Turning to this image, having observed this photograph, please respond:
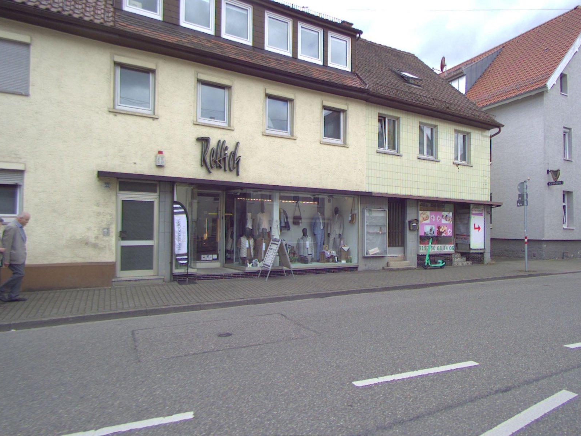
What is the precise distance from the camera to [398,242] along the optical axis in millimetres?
13281

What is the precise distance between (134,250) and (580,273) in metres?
13.5

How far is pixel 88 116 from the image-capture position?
28.4ft

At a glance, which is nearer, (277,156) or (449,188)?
(277,156)

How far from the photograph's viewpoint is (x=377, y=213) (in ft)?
41.2

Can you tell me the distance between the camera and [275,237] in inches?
396

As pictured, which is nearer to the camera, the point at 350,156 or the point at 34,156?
the point at 34,156

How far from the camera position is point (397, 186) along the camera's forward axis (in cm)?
1308

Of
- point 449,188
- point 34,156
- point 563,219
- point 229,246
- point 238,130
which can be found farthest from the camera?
point 563,219

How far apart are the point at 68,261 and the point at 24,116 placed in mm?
3227

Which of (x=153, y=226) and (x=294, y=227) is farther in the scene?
(x=294, y=227)

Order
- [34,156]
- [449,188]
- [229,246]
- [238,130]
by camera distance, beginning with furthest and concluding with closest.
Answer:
[449,188]
[229,246]
[238,130]
[34,156]

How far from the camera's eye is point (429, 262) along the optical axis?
13.3 m

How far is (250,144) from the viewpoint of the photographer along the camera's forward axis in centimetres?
1045

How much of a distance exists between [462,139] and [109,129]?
1342 cm

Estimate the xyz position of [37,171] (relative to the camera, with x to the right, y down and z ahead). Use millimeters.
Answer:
(-5632, -1001, 8182)

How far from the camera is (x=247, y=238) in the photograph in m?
10.8

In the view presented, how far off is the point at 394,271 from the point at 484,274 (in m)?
3.06

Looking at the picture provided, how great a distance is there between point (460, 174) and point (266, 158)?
880cm

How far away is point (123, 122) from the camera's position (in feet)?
29.5

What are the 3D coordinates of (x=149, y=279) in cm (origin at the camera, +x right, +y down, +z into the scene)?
(-345, 146, 887)

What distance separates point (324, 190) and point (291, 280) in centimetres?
383

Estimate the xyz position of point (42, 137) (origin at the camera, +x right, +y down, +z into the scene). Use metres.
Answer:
(-5.57, -1.74, 8.24)
